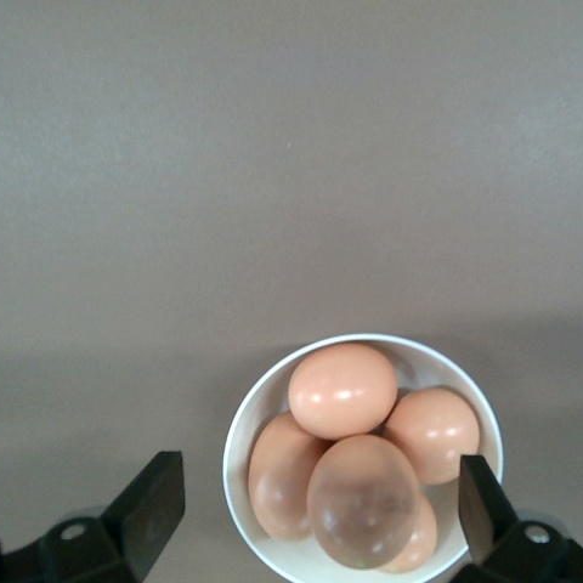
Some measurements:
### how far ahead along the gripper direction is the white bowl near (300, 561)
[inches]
About 1.2 in along the axis.

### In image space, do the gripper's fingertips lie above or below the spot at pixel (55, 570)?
In the image, the gripper's fingertips are above the spot at pixel (55, 570).

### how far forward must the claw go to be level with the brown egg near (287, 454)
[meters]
Estimated 0.026 m.

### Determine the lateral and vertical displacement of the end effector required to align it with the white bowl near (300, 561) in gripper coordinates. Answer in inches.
Move the gripper 0.5 in to the left and 2.3 in down.

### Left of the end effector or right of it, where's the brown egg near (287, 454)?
Left for the brown egg near (287, 454).

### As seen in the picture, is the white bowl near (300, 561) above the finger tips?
No.

